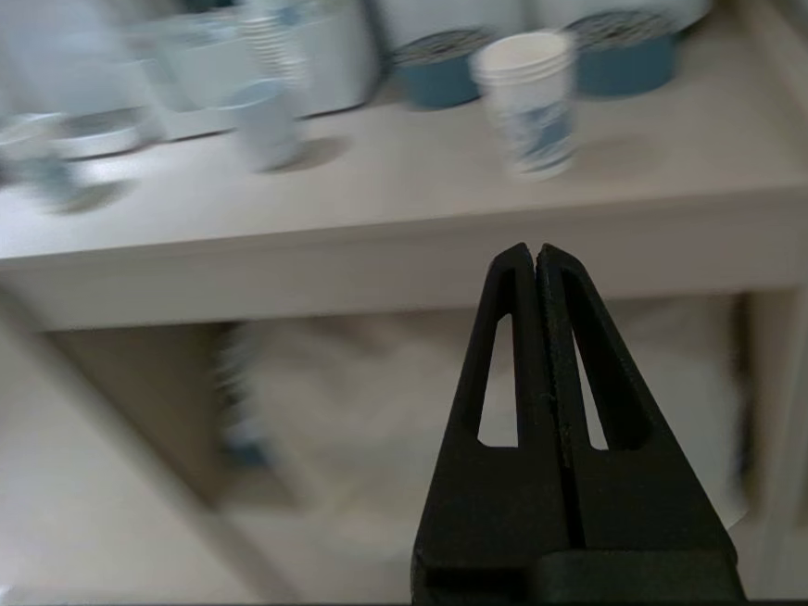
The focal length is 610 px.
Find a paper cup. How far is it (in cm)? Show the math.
Position in the image: (522, 69)
Opposite edges: (523, 33), (523, 179)
Size in the image = 179 - 33 = 146 px
Actual size: about 11.3 cm
Distance = focal length * actual size / size in the image = 610 * 11.3 / 146 = 47.2 cm
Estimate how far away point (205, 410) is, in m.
0.942
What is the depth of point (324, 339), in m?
0.878
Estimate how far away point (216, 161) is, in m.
0.685
